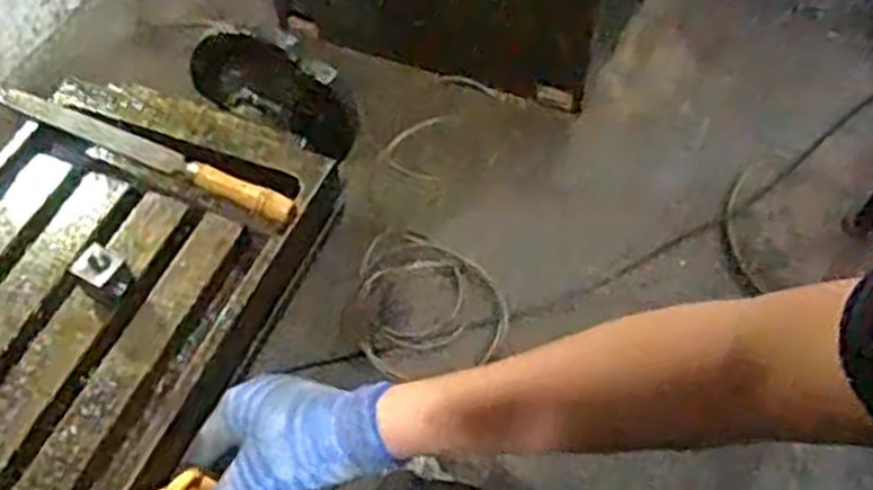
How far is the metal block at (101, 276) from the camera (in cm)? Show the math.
Edge pixels: (81, 252), (125, 293)
Actual size ~ 4.0 cm
Size in pixels = sqrt((125 - 81)**2 + (293 - 252)**2) = 60 px
Focal length ~ 860 px
Depth = focal length * actual size / size in pixels = 860 * 4.0 / 60 = 57.3 cm
